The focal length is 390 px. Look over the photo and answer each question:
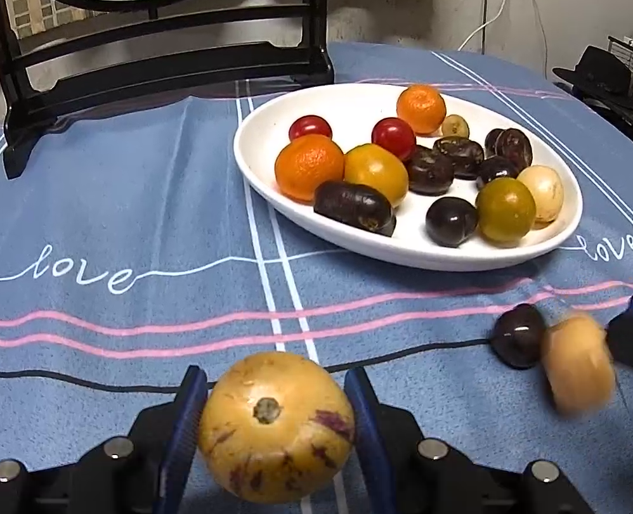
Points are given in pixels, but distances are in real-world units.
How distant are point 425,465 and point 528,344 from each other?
4.57 inches

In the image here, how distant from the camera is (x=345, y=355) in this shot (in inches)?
6.78

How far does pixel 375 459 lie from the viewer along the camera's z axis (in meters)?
0.082

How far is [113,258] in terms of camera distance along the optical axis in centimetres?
20.8

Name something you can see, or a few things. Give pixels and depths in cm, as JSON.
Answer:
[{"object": "dark purple fruit", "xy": [519, 336], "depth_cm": 16.2}, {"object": "white oval plate", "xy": [259, 127], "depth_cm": 28.5}]

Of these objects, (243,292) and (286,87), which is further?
(286,87)

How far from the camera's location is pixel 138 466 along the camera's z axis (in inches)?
2.68

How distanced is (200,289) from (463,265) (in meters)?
0.134

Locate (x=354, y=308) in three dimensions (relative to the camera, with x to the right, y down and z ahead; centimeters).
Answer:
(1.9, 2.5, 19.2)

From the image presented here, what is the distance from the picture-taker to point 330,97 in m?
0.342

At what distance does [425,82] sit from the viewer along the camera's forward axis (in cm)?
43.5

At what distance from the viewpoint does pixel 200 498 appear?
119 millimetres

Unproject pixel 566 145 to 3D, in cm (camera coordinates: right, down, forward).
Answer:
(26.7, -11.9, 33.9)

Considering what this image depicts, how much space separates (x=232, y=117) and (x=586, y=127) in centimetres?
42.9

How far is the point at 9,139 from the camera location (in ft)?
0.959

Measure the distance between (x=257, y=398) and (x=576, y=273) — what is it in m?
0.226

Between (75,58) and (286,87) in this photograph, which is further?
(75,58)
